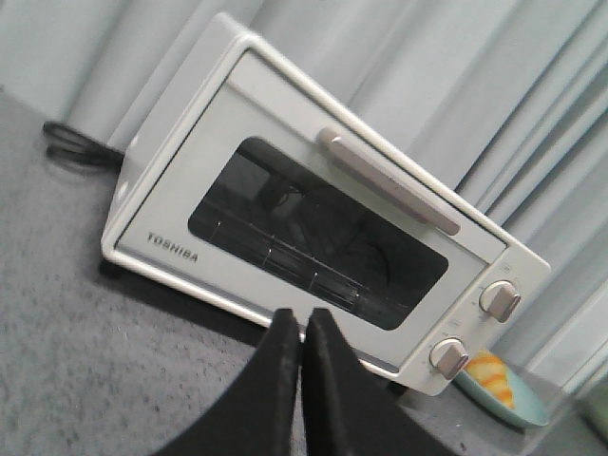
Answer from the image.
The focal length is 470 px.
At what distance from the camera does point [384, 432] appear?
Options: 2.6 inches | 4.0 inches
2.6 inches
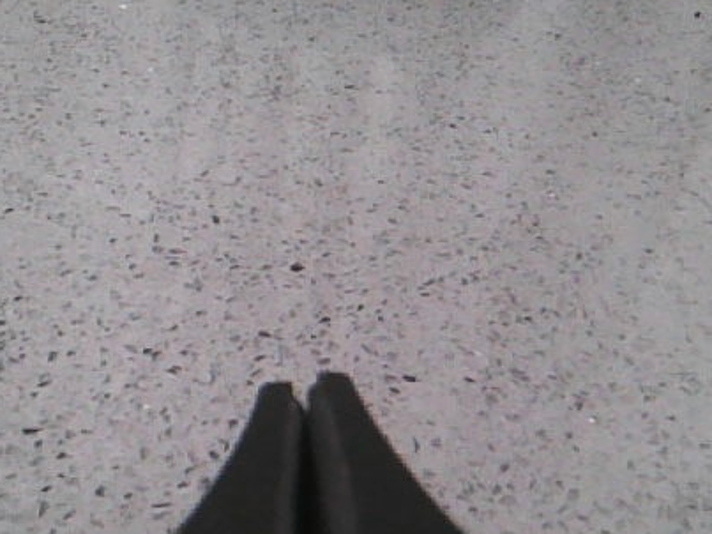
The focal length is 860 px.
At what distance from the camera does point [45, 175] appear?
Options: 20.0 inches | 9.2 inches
9.2 inches
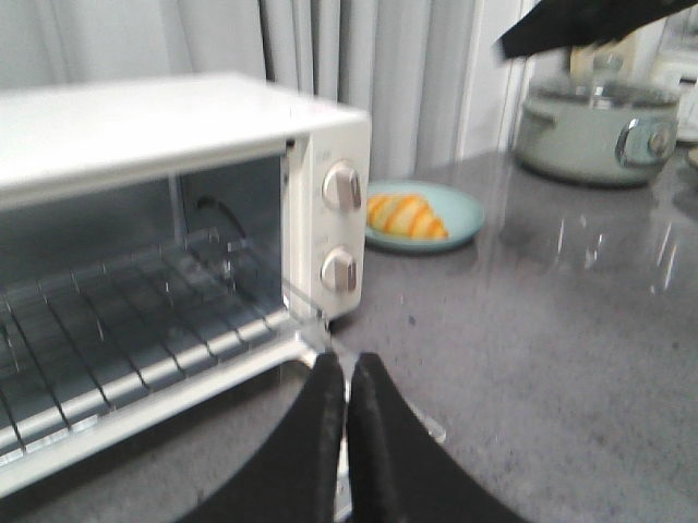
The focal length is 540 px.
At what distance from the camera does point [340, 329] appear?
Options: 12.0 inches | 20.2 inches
20.2 inches
